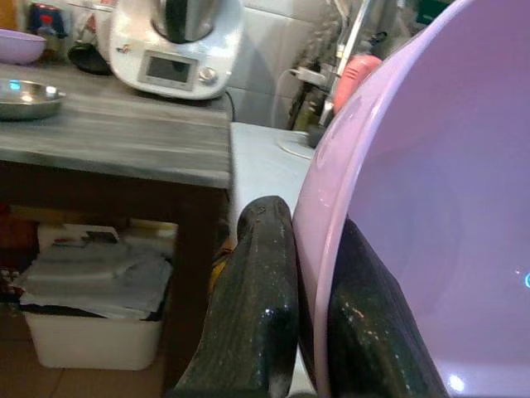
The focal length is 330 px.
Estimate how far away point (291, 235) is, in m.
0.074
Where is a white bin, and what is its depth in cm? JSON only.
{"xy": [90, 340], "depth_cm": 88.5}
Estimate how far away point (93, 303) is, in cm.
82.6
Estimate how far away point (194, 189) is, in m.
0.445
